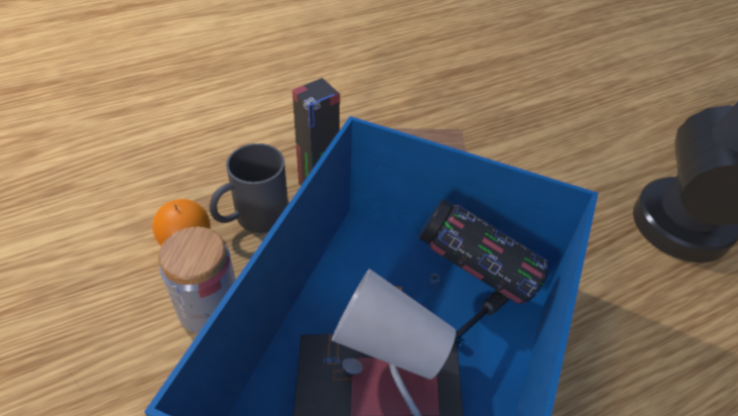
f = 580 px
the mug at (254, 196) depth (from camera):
74 centimeters
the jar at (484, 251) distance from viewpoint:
64 centimeters
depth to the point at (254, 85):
101 centimeters
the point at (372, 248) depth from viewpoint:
78 centimeters
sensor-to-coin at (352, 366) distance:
62 centimeters
